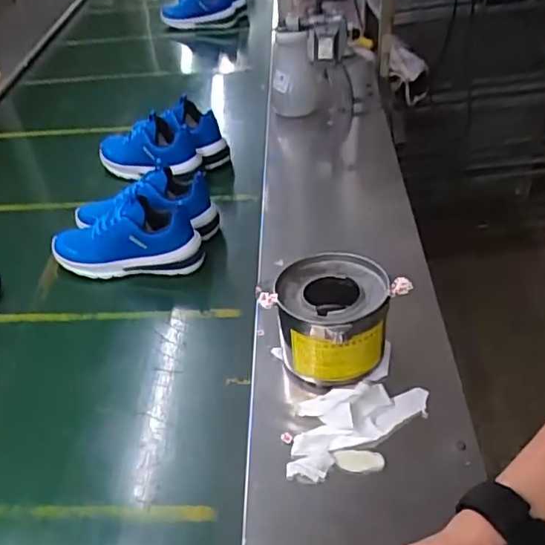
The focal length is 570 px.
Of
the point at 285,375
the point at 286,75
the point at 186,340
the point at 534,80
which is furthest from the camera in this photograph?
the point at 534,80

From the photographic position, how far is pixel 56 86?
1813 millimetres

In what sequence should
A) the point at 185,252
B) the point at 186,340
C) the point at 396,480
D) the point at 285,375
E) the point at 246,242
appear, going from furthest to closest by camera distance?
the point at 246,242 → the point at 185,252 → the point at 186,340 → the point at 285,375 → the point at 396,480

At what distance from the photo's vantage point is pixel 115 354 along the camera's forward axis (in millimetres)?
819

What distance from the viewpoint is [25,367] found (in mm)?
791

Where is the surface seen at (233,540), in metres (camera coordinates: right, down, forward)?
(-0.043, 0.294, 0.586)

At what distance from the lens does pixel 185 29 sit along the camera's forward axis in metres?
2.10

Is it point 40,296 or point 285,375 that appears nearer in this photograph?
point 285,375

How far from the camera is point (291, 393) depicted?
0.71m

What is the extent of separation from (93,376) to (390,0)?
117.4cm

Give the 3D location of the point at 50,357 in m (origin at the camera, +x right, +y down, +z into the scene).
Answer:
(-0.321, 0.125, 0.806)

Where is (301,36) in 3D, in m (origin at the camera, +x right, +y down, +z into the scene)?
(0.061, -0.494, 1.315)

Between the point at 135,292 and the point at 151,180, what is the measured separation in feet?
0.65

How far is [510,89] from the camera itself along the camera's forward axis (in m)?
1.78

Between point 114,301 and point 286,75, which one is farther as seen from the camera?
point 286,75

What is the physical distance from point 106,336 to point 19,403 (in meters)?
0.16

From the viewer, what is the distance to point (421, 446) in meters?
0.64

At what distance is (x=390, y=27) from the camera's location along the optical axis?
5.026 ft

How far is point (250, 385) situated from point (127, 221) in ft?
1.17

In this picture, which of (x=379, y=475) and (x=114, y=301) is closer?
(x=379, y=475)

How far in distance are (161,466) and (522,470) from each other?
457 mm

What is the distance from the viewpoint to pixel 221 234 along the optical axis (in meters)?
1.09

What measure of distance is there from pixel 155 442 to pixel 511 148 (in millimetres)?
1600
